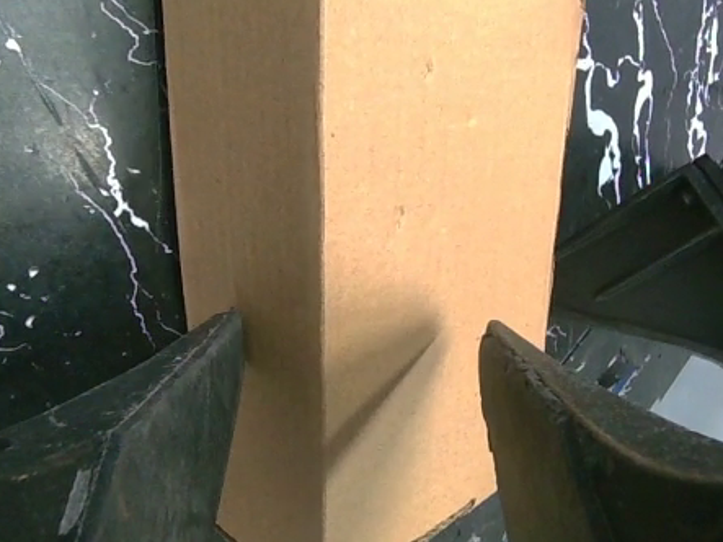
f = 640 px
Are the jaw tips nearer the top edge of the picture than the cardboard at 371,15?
No

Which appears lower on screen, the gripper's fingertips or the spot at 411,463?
The spot at 411,463

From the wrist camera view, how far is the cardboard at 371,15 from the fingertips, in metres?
Roughly 0.070 m

